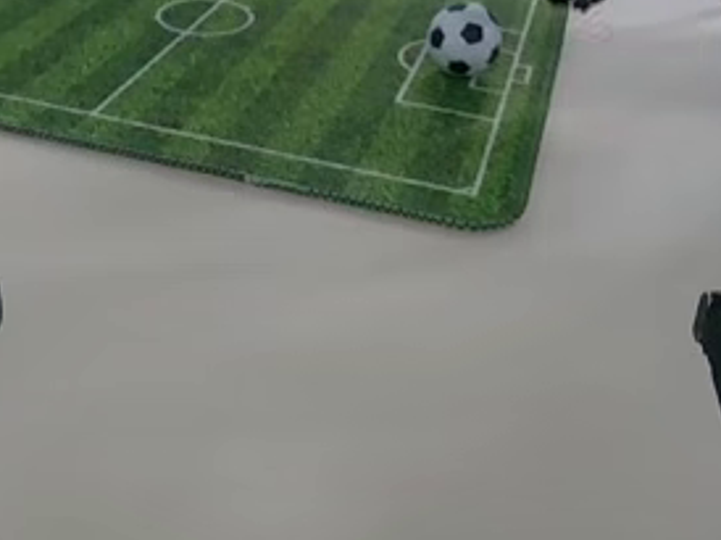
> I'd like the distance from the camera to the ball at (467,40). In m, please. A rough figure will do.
0.30 m
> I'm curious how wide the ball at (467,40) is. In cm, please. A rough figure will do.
2 cm
